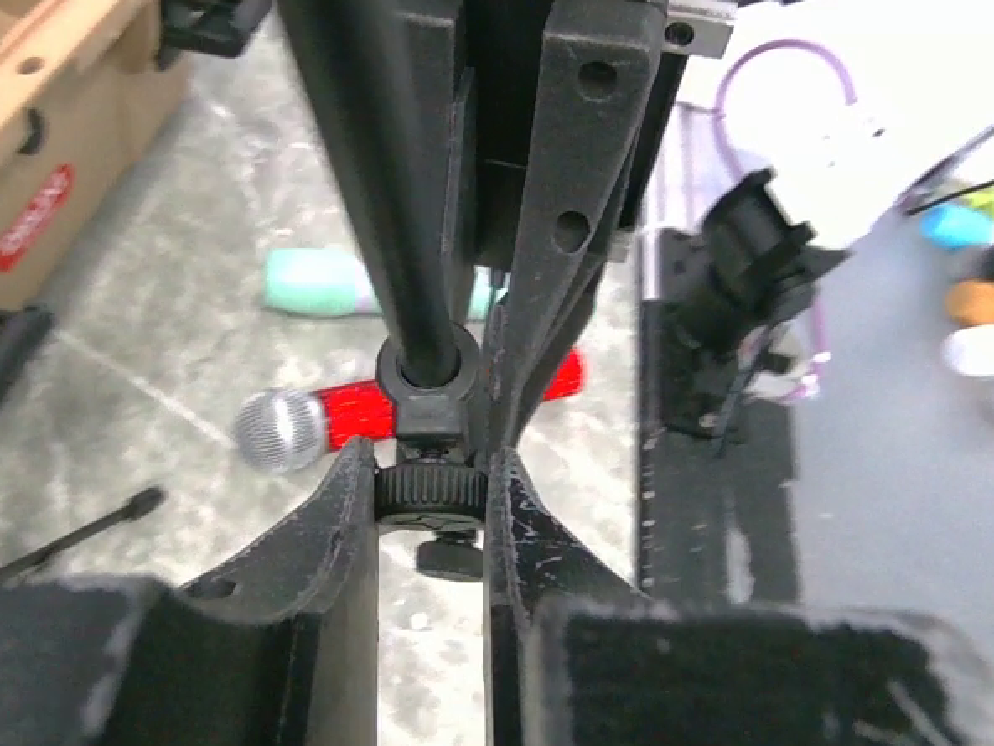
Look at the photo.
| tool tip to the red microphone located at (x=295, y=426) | 27.4 cm |
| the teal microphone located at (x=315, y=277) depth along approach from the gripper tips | 26.5 cm |
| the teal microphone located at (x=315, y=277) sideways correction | Left: 10.0 cm |
